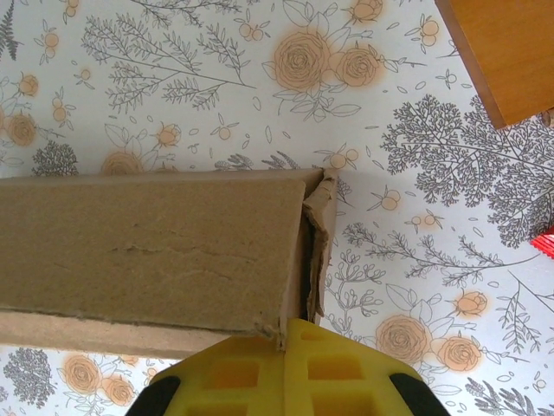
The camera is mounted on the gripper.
| point <486, 181> vs point <92, 358> nearer camera | point <486, 181> |
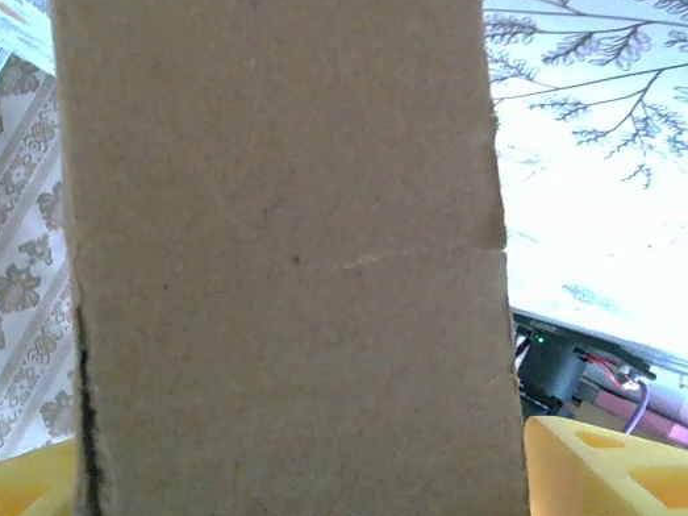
| point <34, 224> vs point <436, 489> nearer camera | point <436, 489> |
